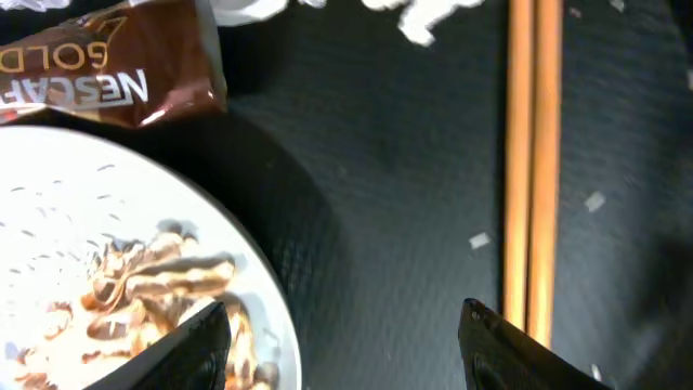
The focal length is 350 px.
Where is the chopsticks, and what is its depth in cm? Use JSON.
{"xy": [533, 163], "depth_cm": 12.6}
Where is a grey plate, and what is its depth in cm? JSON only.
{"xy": [65, 217], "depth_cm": 15.4}
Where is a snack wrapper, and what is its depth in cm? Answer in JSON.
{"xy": [97, 80], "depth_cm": 11.3}
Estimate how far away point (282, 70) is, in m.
0.130
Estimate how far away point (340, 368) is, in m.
0.161
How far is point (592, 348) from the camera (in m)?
0.144
